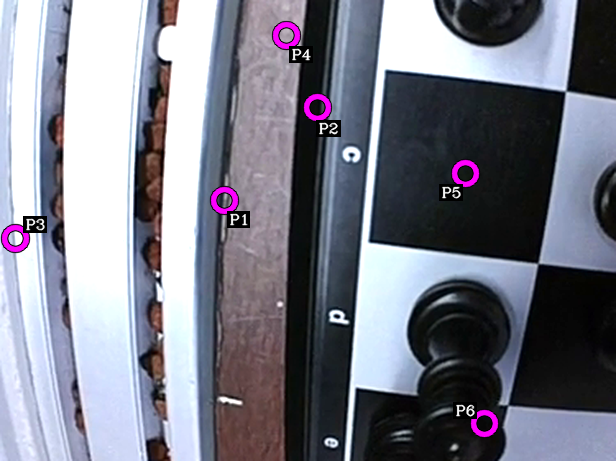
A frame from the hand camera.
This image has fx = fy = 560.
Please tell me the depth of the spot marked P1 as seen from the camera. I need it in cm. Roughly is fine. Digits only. 13
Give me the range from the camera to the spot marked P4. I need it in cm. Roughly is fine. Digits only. 11
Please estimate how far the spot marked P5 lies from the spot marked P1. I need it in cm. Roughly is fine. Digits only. 6
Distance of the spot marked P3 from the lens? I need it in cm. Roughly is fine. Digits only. 14
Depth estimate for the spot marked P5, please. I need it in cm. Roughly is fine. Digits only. 9
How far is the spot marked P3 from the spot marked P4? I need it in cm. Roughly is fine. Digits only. 9
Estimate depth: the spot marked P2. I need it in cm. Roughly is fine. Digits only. 10
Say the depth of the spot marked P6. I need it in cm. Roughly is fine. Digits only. 7
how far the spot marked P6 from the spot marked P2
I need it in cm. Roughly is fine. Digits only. 6
